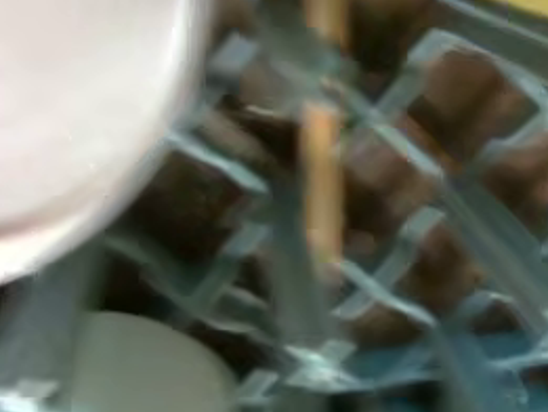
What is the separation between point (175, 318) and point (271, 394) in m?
0.042

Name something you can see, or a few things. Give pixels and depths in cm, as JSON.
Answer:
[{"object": "thin chopstick", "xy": [324, 175], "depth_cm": 17.9}]

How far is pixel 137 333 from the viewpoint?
0.630 ft

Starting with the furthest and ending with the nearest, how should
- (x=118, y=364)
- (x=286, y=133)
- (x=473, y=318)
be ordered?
(x=473, y=318), (x=286, y=133), (x=118, y=364)

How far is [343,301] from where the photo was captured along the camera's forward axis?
0.214m

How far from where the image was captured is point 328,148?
0.576 ft

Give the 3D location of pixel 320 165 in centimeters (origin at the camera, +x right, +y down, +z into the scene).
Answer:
(1.3, -1.1, 17.8)

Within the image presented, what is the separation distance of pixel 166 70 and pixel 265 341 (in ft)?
0.377

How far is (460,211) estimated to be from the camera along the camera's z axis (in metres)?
0.192

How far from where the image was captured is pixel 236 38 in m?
0.183

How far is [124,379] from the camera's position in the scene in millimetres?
178

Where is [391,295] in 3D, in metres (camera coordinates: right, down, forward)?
(0.037, 0.028, 0.211)

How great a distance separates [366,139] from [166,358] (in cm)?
8.3

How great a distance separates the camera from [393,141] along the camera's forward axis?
0.626 feet

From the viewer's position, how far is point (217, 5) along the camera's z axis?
18.3cm

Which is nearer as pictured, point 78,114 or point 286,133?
point 78,114

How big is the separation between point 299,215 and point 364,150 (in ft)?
0.114

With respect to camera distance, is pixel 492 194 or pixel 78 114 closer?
pixel 78 114
